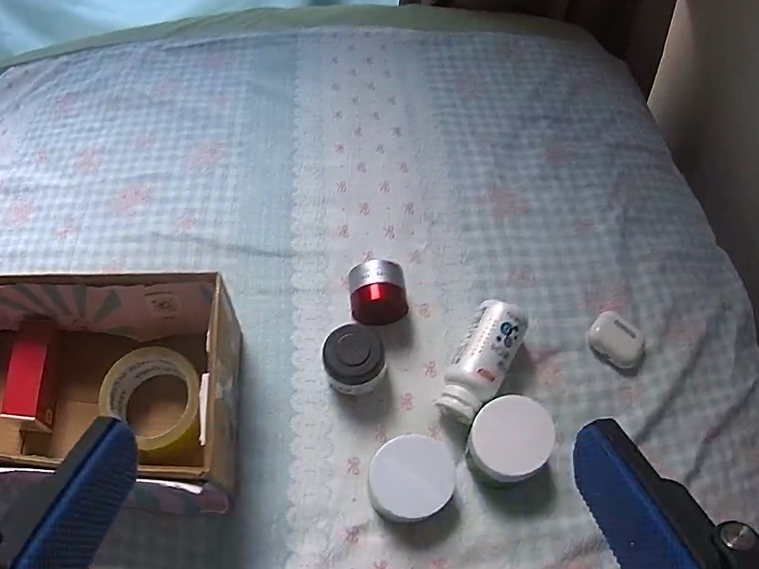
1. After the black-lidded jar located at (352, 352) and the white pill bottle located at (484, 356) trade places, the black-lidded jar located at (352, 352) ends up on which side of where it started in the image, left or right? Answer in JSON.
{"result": "right"}
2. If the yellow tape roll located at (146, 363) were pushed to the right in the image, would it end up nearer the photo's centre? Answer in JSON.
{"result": "yes"}
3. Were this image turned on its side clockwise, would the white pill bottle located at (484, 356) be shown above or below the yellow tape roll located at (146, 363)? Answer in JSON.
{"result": "below"}
